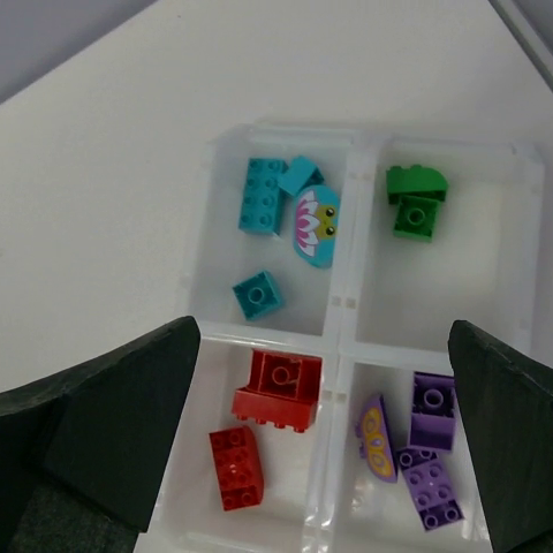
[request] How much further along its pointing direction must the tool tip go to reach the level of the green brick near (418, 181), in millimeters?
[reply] Something like 200 mm.
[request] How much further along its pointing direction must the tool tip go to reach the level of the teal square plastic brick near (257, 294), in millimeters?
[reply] Something like 148 mm.
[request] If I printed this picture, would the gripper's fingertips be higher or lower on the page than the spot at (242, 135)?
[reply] The gripper's fingertips are lower in the picture.
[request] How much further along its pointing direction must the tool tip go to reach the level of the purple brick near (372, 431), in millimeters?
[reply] Something like 45 mm.
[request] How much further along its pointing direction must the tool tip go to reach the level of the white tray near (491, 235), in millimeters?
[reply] Something like 180 mm.
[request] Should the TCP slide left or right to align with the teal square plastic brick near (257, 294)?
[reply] Left, no doubt.
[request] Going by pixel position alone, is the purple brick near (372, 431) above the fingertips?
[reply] No.
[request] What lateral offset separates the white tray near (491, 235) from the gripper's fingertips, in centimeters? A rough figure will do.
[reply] 13 cm right.
